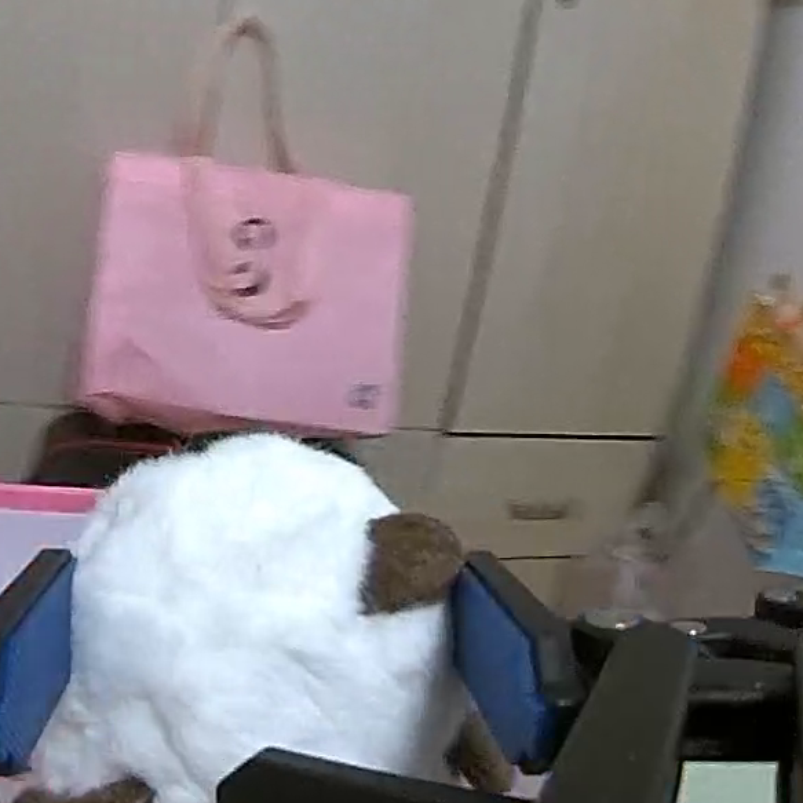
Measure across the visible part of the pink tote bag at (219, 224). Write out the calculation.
Real size: about 32.0 cm
Endpoints: (102, 215), (411, 239)
Size in pixels = sqrt((411 - 102)^2 + (239 - 215)^2) = 310 px
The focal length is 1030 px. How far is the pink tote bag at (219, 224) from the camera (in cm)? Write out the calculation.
Distance from the camera = focal length * real size / size in pixels = 1030 * 32.0 / 310 = 106.3 cm
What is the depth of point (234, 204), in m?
1.04
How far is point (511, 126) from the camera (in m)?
1.16
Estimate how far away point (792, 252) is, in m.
1.15
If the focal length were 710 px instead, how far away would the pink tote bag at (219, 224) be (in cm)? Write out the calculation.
Distance from the camera = focal length * real size / size in pixels = 710 * 32.0 / 310 = 73.3 cm
